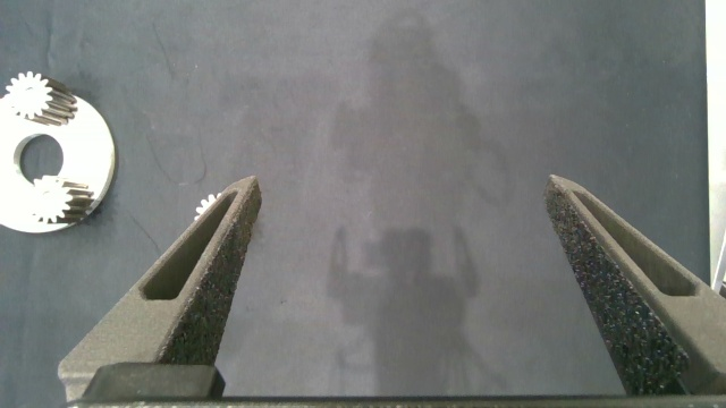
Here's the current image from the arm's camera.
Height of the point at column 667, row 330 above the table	26.3 cm
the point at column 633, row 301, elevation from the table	25.5 cm
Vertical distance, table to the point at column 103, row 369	27.8 cm
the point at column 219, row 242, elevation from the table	24.7 cm
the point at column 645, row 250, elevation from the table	24.5 cm
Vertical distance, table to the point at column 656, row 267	24.8 cm
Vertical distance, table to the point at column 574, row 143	0.0 cm
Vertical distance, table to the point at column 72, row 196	3.4 cm
